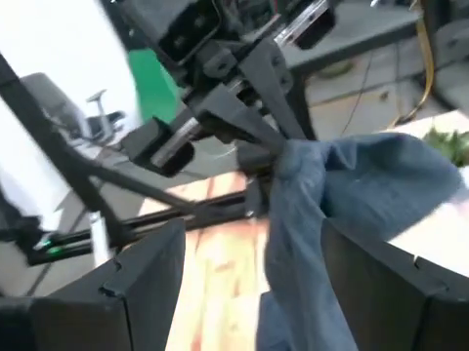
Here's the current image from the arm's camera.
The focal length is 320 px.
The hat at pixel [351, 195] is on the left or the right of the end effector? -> right
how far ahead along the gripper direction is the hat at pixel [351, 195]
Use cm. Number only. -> 6.1
